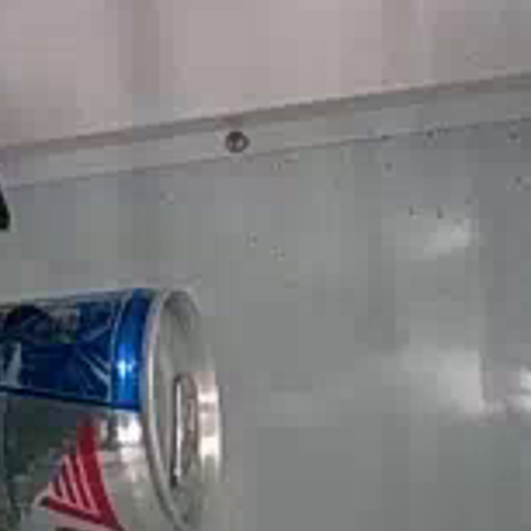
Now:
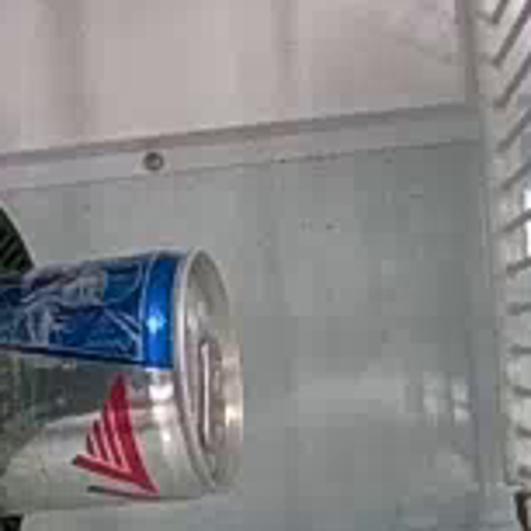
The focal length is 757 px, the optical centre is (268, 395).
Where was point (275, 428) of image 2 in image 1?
[372, 448]
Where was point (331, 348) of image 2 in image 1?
[447, 357]
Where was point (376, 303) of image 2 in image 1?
[501, 304]
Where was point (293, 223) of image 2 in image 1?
[402, 211]
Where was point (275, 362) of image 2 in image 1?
[381, 373]
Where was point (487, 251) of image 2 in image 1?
out of view
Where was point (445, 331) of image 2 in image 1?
out of view
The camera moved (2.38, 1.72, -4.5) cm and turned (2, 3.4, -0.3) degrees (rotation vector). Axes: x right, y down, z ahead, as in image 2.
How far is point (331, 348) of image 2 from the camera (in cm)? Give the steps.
In image 1: (447, 357)
Lens distortion: small
Without the rotation = (447, 357) rotated by (-2, -3.4, 0.3) degrees = (400, 385)
Disparity in x = 400 - 331 = 69 px
Pixels from centre = 400 - 268 = 132 px
Depth = (focal length × move right - pixels from centre × move ahead) / disparity = (757 × 2.38 - 132 × (-4.5)) / 69 = (1801.66 - (-594)) / 69 = 2395.66 / 69 = 34.7 cm
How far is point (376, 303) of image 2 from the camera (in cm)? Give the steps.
In image 1: (501, 304)
Lens distortion: small
Without the rotation = (501, 304) rotated by (-2, -3.4, 0.3) degrees = (452, 333)
Disparity in x = 452 - 376 = 76 px
Pixels from centre = 452 - 268 = 184 px
Depth = (focal length × move right - pixels from centre × move ahead) / disparity = (757 × 2.38 - 184 × (-4.5)) / 76 = (1801.66 - (-828)) / 76 = 2629.66 / 76 = 34.6 cm
